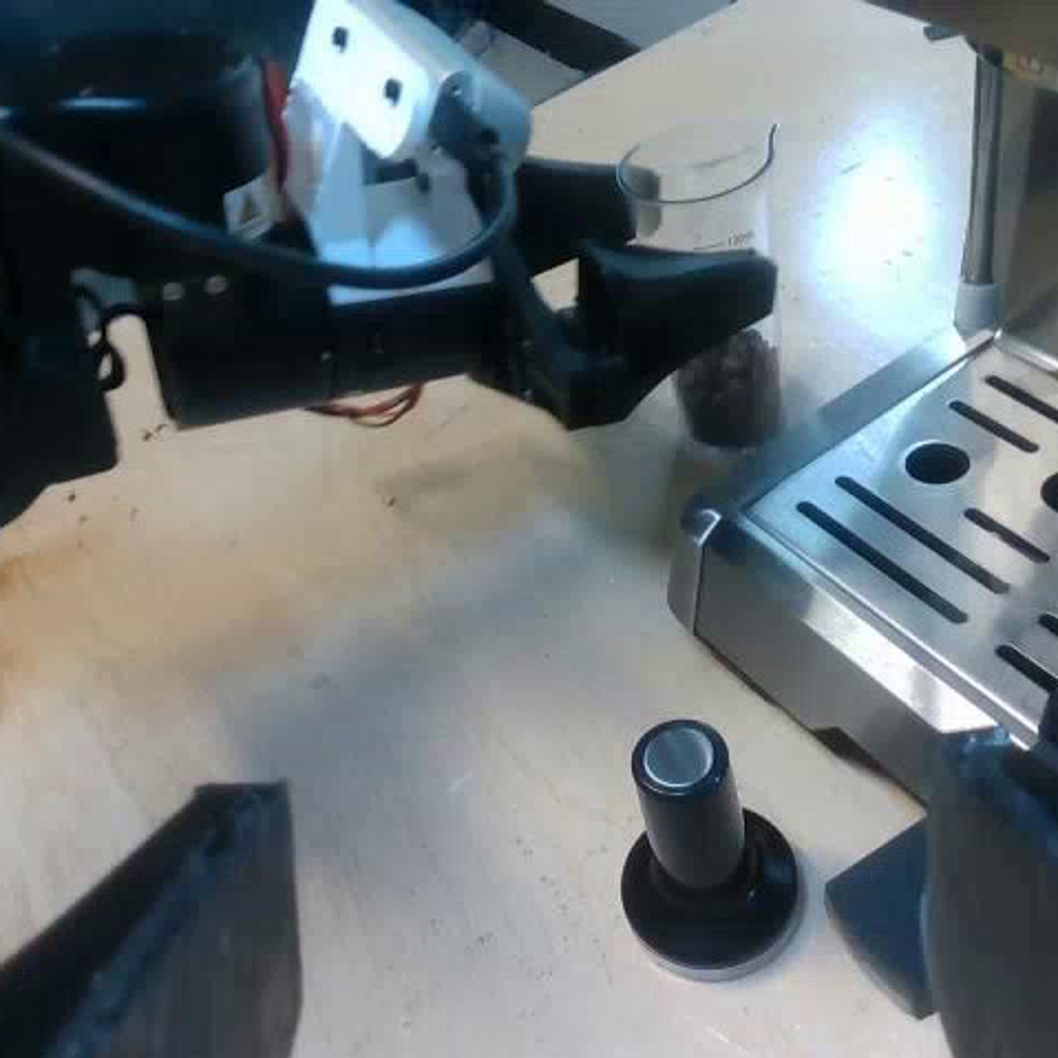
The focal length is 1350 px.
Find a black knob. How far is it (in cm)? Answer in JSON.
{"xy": [703, 851], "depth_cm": 34.9}
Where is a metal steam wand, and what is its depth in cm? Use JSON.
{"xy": [979, 177], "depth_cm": 38.8}
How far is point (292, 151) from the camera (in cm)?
38.8
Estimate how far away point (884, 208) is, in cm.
61.1
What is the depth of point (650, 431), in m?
0.534
